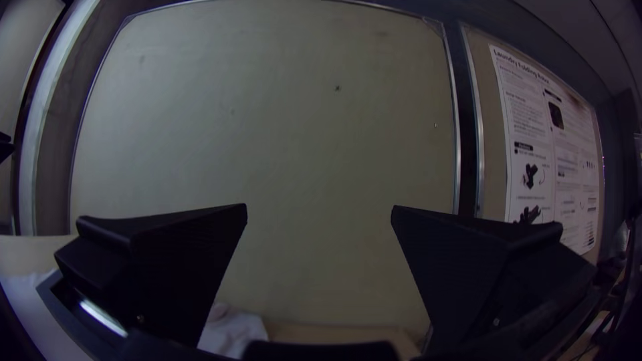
Where along the depth axis is the spot at (268, 19), counting from the camera (cm)? Number only. -> 69.2
Where along the depth axis is the spot at (227, 102), counting from the camera (cm)? Number only. -> 62.5
Where along the depth axis is the spot at (382, 76), counting from the camera (cm)? Number only. -> 64.7
Where along the depth axis is the spot at (513, 107), counting from the camera (cm)? Number only. -> 60.8
Where along the depth axis is the spot at (166, 200), counting from the camera (cm)? Number only. -> 56.3
Where along the depth axis is the spot at (374, 218), counting from the camera (cm)? Number only. -> 56.1
